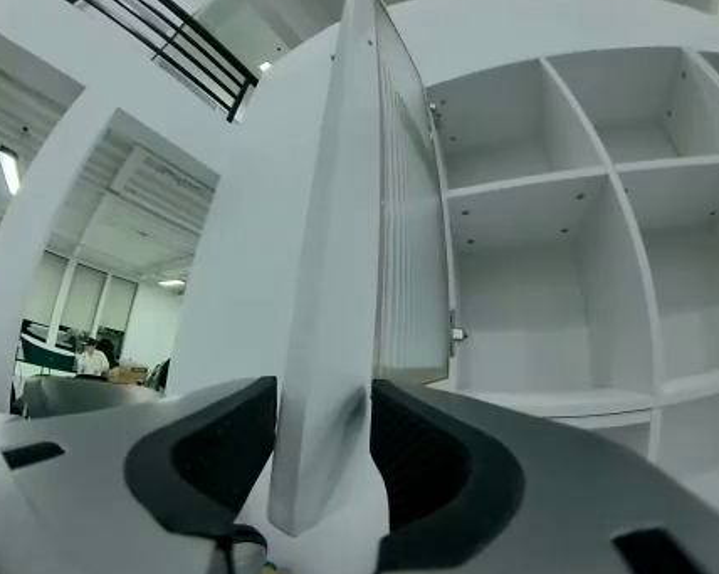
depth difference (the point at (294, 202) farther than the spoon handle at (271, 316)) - No spoon handle in view
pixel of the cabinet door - (336, 260)
